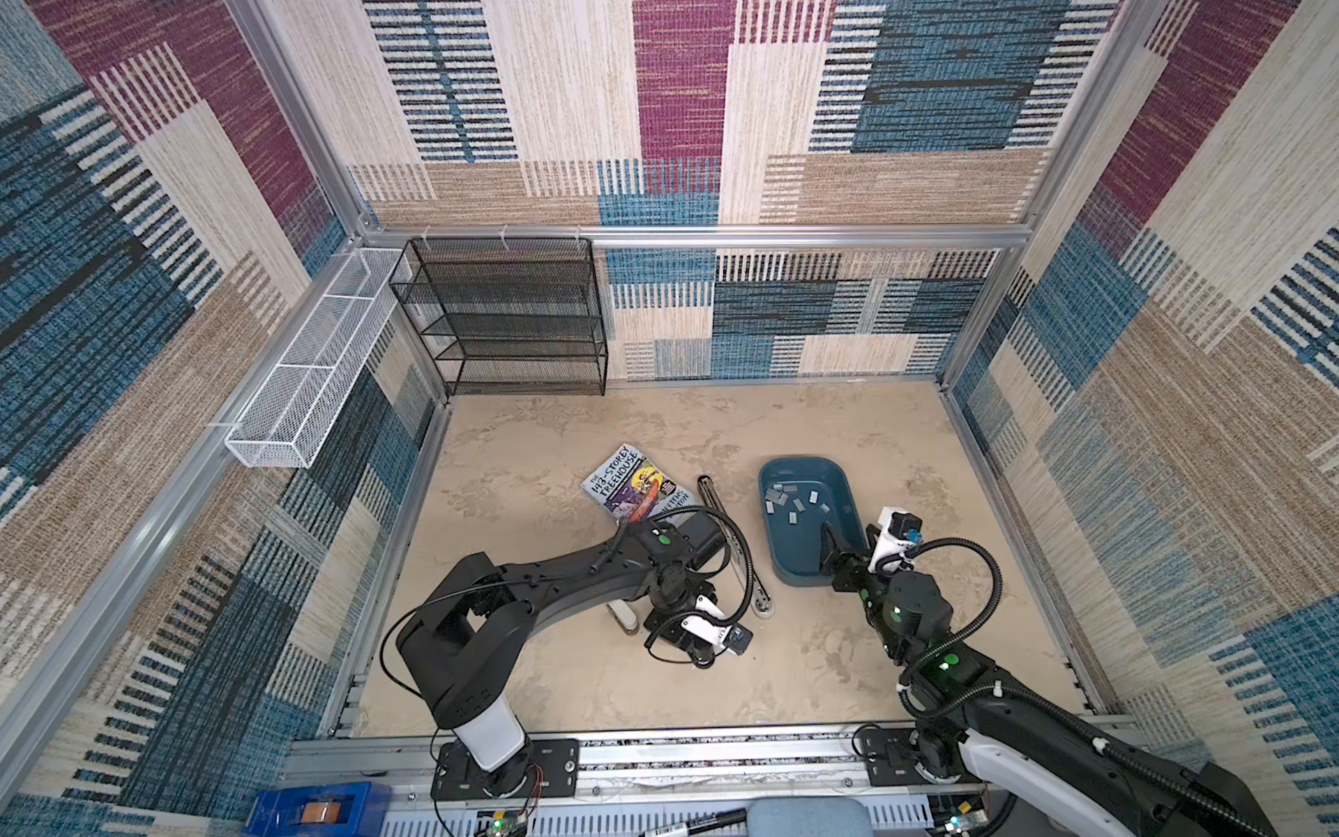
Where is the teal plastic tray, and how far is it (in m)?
(801, 494), 1.029 m
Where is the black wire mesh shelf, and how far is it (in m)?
(497, 312), 1.123 m
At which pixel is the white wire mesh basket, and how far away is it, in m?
(279, 429), 0.706 m
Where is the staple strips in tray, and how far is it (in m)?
(777, 496), 1.028 m
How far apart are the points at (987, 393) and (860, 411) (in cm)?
25.8
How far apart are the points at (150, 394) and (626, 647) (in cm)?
69.1
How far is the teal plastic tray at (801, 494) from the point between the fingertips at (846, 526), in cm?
20.8
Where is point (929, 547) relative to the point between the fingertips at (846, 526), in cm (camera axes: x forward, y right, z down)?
-15.1, 5.8, 0.0
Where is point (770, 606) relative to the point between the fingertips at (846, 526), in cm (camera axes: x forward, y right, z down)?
6.4, -10.7, 14.6
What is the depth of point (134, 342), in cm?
56.0
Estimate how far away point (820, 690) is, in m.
0.818
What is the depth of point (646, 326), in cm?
115.2
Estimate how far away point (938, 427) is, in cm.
114.7
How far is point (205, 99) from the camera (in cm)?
64.9
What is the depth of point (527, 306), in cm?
110.7
